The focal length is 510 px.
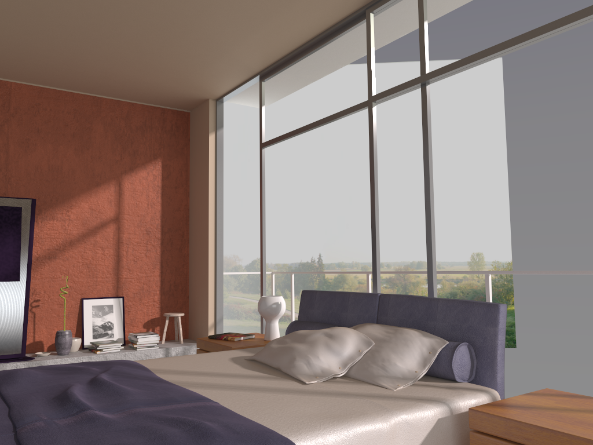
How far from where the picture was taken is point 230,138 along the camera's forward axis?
23.6 metres

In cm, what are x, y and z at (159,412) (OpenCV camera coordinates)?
(-50, 70, 189)

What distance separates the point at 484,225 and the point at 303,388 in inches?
846

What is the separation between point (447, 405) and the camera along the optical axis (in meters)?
2.11

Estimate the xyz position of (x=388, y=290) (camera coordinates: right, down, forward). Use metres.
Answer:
(4.00, 2.94, 22.38)

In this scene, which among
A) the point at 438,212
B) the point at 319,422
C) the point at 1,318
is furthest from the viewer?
the point at 438,212

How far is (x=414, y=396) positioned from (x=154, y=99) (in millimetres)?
5063

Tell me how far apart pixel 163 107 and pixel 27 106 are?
153 cm

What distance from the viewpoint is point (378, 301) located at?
318 cm

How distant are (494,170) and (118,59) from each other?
20.3 metres

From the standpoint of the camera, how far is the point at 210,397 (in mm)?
2223

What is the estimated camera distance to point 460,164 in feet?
74.1

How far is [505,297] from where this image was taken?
21.9m

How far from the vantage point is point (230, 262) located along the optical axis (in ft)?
75.8

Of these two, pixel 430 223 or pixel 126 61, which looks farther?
pixel 126 61

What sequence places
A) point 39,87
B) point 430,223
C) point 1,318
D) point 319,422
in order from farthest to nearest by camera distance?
point 39,87 → point 1,318 → point 430,223 → point 319,422

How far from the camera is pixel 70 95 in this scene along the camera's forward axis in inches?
229

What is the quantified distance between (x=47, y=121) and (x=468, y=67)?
4.52 metres

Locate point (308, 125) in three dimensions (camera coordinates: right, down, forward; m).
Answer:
(0.11, -0.88, 4.66)

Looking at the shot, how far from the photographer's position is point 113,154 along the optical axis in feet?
19.8

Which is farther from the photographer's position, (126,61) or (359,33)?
(126,61)

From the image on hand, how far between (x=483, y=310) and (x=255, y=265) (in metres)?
20.7

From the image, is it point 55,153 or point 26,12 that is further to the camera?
point 55,153
